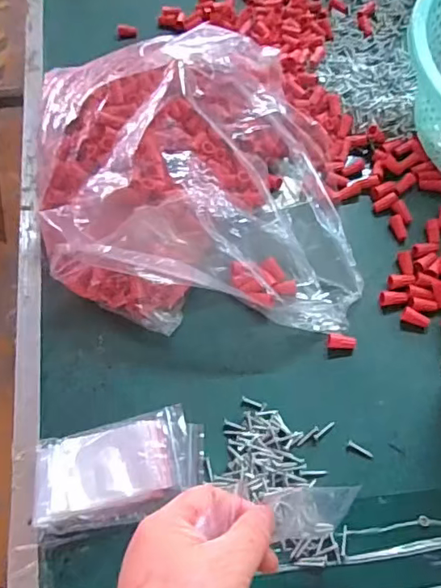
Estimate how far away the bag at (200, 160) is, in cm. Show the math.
Edges: (38, 213), (338, 213)
Actual span ≈ 26.5 cm
Apparent span = 338 - 38 = 300 px
Focal length ≈ 540 px
Distance from the camera = focal length × actual span / apparent span = 540 × 26.5 / 300 = 47.7 cm
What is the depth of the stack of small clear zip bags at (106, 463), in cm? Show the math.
Edges: (33, 496), (203, 450)
Actual span ≈ 12.7 cm
Apparent span = √((203 - 33)² + (496 - 450)²) = 176 px
Distance from the camera = focal length × actual span / apparent span = 540 × 12.7 / 176 = 39.0 cm
